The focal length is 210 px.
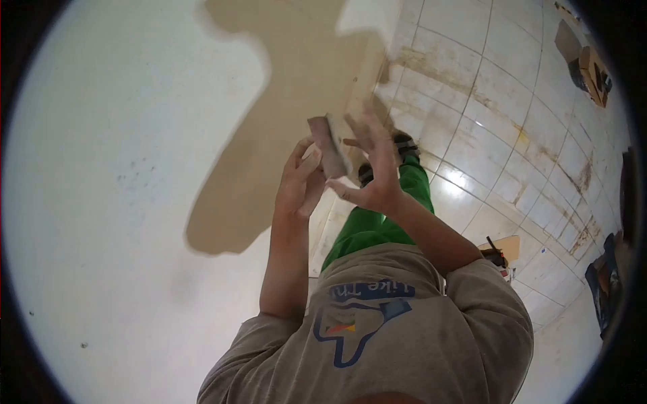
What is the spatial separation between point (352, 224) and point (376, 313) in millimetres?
509

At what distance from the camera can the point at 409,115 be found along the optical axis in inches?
38.82

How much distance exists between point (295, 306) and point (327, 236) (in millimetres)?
1221

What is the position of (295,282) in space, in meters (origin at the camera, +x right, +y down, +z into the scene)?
(-0.048, 0.161, 0.374)

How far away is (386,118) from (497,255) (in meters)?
1.285

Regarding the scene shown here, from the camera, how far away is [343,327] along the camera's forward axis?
0.837 ft

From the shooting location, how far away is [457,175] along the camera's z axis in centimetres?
102.8

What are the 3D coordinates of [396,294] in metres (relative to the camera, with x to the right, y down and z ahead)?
(0.133, 0.168, 0.321)

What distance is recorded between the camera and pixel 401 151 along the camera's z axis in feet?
3.544

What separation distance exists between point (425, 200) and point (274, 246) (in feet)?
1.955

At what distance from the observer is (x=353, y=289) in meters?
0.348

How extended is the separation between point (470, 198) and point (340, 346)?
1227mm

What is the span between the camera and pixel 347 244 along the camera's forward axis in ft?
1.959

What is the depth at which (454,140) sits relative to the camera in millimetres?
938

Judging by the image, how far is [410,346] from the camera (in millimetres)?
174

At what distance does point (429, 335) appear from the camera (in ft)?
0.580

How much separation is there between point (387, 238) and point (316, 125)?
14.55 inches

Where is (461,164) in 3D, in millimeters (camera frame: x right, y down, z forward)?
(812, -200, 981)
